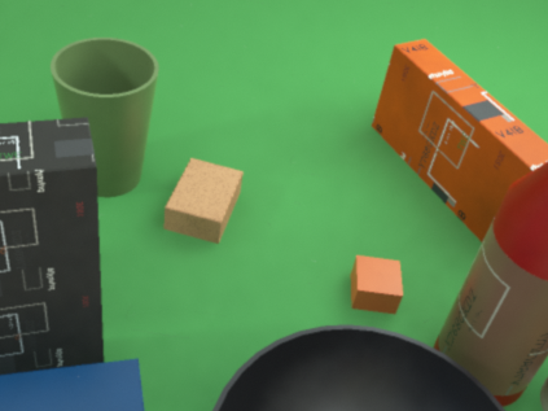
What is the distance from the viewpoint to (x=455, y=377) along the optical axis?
43.3 cm

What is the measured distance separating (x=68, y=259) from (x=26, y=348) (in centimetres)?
7.3

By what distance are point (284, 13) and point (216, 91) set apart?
17.9 cm

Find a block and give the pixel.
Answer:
(376, 284)

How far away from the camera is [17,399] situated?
0.334 m

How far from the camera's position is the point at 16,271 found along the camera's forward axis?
0.360 meters

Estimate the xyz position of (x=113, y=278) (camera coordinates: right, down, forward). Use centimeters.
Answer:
(-11.4, 5.1, 51.8)

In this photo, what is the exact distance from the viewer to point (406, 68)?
61.9 cm

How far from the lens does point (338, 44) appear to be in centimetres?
78.7

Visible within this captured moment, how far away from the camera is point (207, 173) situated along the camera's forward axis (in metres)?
0.573

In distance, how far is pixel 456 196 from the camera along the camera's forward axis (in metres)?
0.606

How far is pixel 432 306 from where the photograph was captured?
0.539m

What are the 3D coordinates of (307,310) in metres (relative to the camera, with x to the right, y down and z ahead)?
(0.024, 0.075, 0.521)

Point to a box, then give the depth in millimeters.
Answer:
(204, 200), 551 millimeters
